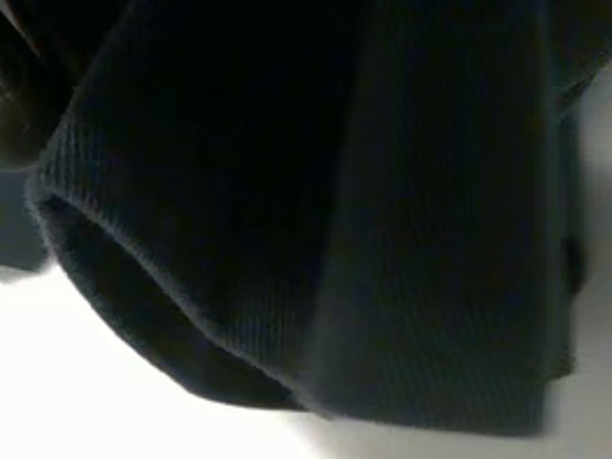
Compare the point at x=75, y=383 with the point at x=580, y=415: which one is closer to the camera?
the point at x=580, y=415
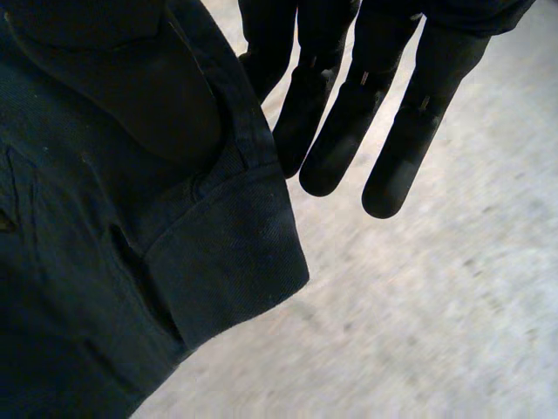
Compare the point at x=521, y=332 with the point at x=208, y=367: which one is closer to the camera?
the point at x=208, y=367
